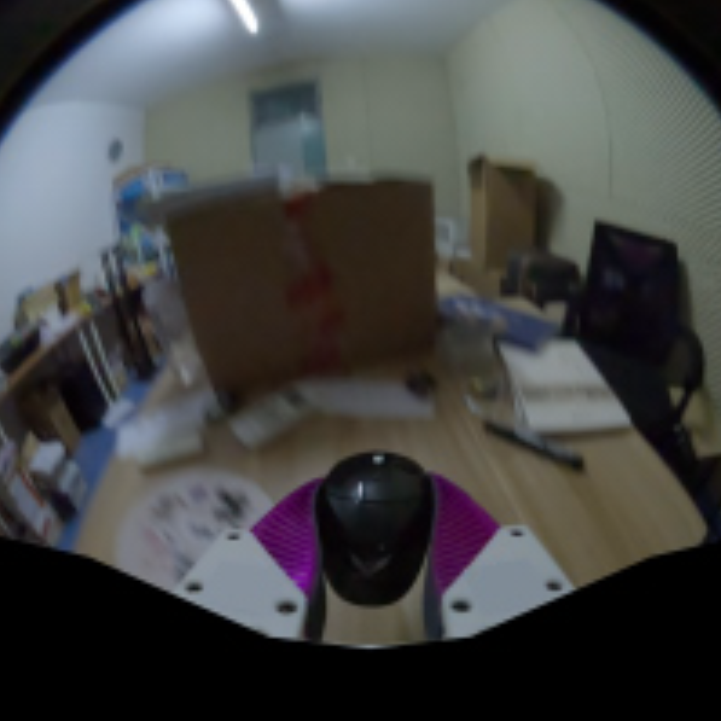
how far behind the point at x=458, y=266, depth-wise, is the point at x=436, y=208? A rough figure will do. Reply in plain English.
The point at x=436, y=208 is farther from the camera than the point at x=458, y=266 by 1.0 m.
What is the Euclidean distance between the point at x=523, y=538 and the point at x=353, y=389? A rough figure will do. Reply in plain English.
The distance from the point at x=523, y=538 to the point at x=353, y=389 is 0.4 m.
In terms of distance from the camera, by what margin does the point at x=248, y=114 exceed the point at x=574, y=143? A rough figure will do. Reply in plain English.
Compared with the point at x=574, y=143, the point at x=248, y=114 is farther from the lens by 1.5 m.
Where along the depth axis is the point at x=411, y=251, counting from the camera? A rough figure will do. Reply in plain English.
The camera's distance to the point at x=411, y=251 comes out to 0.5 m.
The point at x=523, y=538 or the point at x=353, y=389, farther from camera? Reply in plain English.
In terms of distance to the camera, between the point at x=523, y=538 and the point at x=353, y=389 the larger belongs to the point at x=353, y=389.
